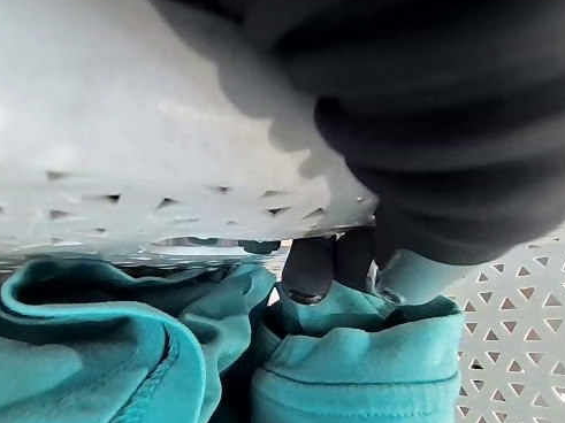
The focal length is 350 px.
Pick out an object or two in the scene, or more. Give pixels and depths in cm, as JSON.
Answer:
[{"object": "teal cloth", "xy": [127, 406], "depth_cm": 8.8}]

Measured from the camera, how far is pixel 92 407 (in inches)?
3.31

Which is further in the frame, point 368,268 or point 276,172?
point 368,268

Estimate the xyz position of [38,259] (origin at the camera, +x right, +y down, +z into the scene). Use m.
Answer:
(-0.075, 0.015, 0.105)

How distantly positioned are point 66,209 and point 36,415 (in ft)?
0.170

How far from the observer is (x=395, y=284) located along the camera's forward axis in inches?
3.97

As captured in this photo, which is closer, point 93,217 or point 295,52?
point 295,52

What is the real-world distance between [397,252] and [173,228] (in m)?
0.061

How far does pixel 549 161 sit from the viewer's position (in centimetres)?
5.7

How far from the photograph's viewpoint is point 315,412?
0.125m

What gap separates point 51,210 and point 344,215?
0.075 metres

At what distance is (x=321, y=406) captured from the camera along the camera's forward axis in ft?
0.408

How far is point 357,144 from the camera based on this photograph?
0.062 metres

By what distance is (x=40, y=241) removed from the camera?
93 mm

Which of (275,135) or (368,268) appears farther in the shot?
(368,268)

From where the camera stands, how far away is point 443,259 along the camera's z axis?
8.5cm

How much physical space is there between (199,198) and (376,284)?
0.207 ft

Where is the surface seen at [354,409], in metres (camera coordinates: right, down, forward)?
(0.026, 0.072, 0.121)
